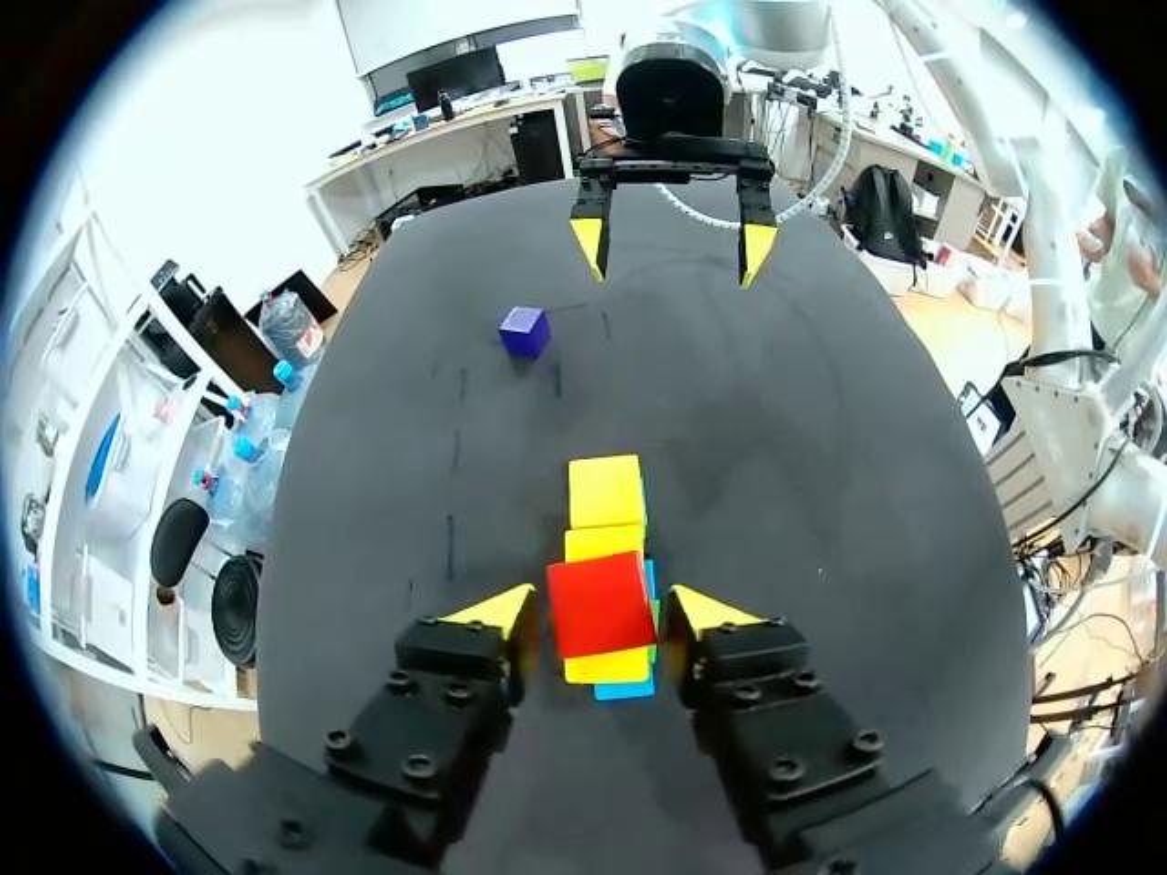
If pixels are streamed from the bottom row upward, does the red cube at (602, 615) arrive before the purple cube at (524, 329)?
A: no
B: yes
B: yes
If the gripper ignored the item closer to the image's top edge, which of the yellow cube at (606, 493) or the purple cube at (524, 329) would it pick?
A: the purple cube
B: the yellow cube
B: the yellow cube
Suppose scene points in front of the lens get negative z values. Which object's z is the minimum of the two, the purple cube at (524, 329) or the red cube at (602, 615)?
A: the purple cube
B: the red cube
A: the purple cube
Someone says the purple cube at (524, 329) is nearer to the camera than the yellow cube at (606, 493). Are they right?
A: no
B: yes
A: no
